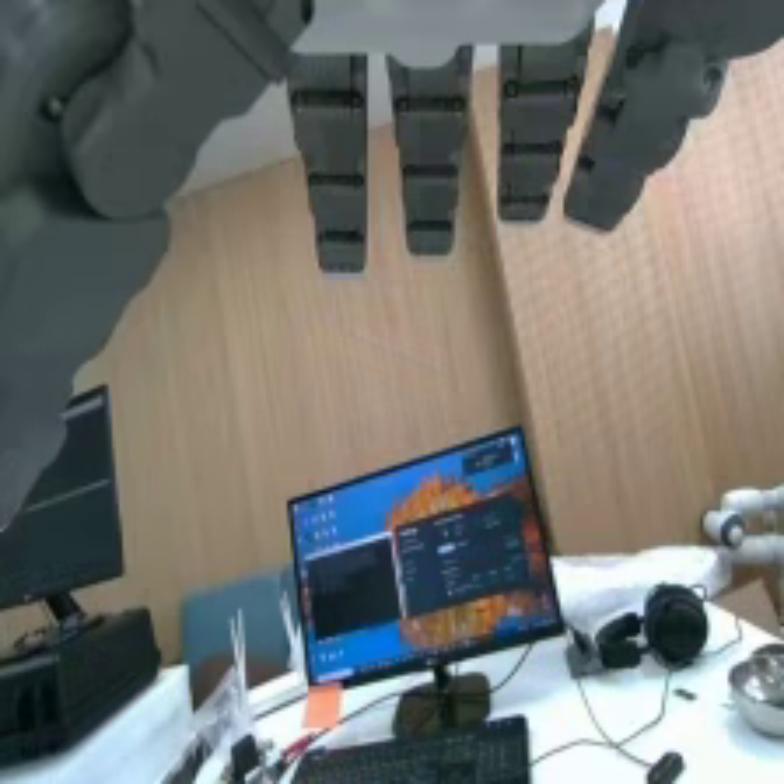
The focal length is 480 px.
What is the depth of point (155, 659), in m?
1.240
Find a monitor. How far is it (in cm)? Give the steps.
Pixel: (439, 558)
Edge pixels: (299, 591), (543, 530)
Apparent size = √((543 - 299)² + (591 - 530)²) = 252 px
True size ≈ 54.1 cm
Depth = focal length · true size / apparent size = 480 · 54.1 / 252 = 103.0 cm
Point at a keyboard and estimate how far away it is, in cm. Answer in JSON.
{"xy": [495, 754], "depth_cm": 79.4}
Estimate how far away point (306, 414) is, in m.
2.846
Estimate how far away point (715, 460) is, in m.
2.566
